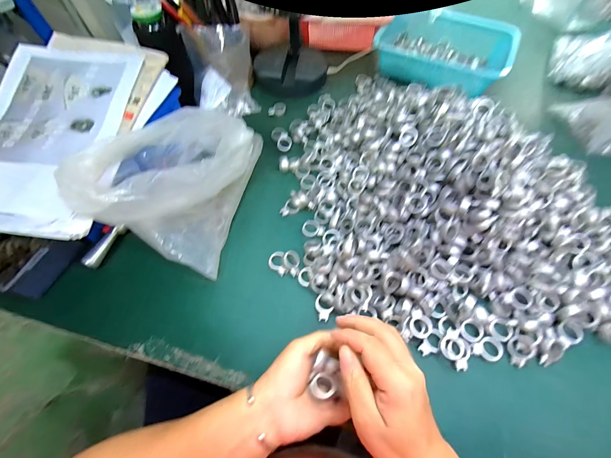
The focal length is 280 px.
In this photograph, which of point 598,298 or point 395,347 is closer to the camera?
point 395,347

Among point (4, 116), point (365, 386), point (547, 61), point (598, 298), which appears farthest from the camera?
point (547, 61)

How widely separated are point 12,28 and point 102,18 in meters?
1.681

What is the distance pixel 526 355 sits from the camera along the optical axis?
1.073 feet

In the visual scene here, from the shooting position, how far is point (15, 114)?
1.362ft

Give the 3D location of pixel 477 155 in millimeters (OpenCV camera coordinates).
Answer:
(241, -102, 386)

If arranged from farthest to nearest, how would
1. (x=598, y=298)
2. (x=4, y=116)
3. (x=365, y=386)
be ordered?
(x=4, y=116) > (x=598, y=298) > (x=365, y=386)

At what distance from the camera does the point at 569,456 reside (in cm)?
29.4

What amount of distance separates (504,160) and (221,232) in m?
0.424

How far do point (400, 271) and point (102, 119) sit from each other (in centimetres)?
48.6

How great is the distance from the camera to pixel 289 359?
28.2cm

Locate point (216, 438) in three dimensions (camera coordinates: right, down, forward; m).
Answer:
(-0.078, 0.184, 0.243)

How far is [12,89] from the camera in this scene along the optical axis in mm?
432

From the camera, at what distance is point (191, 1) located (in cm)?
51.0

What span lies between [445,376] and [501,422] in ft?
0.220

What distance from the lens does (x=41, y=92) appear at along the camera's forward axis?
42.3 centimetres

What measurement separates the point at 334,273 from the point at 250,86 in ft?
1.492

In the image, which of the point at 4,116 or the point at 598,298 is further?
the point at 4,116

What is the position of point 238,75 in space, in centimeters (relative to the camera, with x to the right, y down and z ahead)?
(-13.4, -30.6, 55.0)

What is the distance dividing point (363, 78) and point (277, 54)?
19.9 cm

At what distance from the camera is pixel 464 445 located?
298 mm

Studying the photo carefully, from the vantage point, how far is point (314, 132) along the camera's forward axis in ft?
1.770

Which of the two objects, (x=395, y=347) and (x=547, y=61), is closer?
(x=395, y=347)
